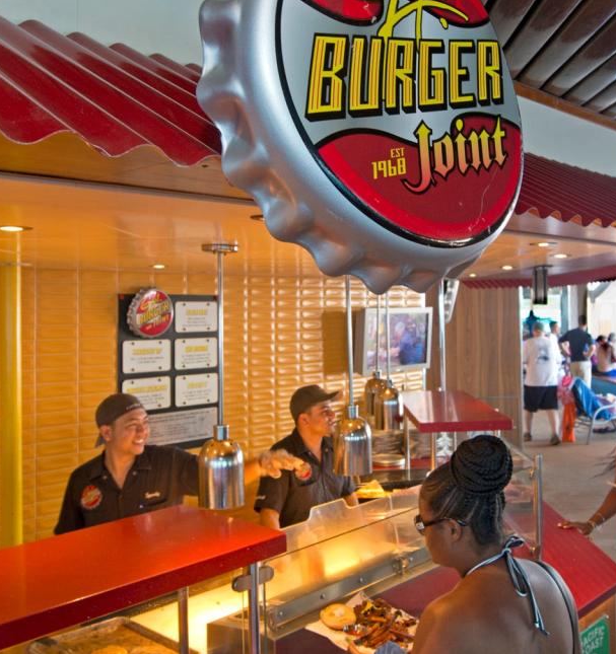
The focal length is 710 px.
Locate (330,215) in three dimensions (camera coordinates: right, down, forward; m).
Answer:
(0.05, -0.27, 1.71)

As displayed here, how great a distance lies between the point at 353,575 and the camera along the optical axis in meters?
2.58

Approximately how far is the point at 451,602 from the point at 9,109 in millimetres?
1591

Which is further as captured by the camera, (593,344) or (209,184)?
(593,344)

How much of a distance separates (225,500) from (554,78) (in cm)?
366

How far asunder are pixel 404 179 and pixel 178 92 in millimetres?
776

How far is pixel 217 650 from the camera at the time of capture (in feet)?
8.26

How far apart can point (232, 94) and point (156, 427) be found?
4166 millimetres

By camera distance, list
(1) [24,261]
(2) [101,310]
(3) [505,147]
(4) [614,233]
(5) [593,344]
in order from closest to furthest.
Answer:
(3) [505,147]
(4) [614,233]
(1) [24,261]
(2) [101,310]
(5) [593,344]

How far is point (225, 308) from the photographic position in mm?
5802

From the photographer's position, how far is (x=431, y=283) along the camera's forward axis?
2021mm

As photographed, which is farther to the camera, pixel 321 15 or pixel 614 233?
pixel 614 233

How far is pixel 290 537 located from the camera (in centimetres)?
258

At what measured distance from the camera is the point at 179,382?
5.57m

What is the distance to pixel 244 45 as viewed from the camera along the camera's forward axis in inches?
63.7

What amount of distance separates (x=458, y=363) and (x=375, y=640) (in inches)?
327

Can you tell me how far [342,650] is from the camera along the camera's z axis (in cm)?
252

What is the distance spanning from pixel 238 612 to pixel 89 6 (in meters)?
2.27

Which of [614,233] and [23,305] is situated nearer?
[614,233]

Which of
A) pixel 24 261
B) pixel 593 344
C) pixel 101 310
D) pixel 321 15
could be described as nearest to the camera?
pixel 321 15

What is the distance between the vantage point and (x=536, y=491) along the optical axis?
3.31 metres

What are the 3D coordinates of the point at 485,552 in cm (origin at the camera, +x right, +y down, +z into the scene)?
(51, 64, 200)

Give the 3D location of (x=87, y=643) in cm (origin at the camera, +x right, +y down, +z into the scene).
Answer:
(-80, 115, 259)
